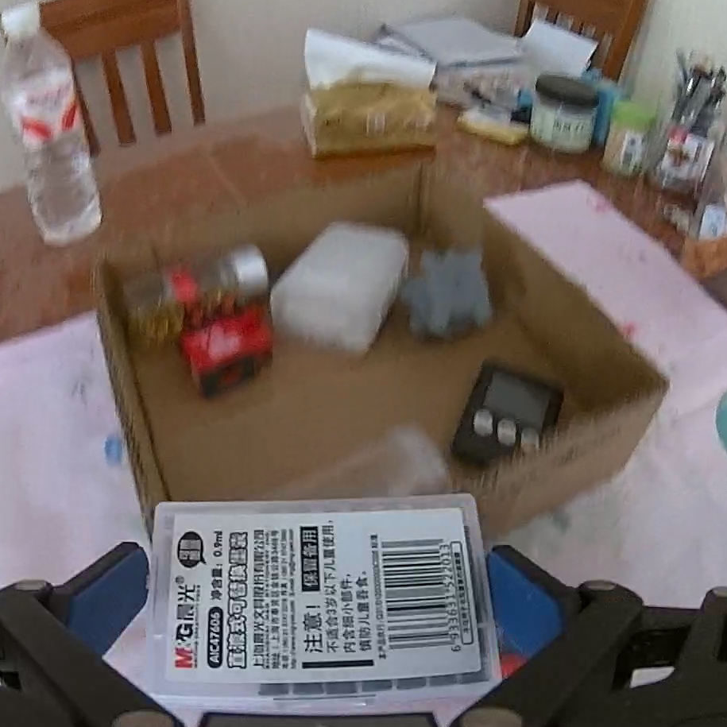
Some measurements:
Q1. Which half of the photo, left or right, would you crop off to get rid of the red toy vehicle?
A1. left

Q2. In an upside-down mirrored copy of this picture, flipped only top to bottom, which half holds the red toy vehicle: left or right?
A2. left

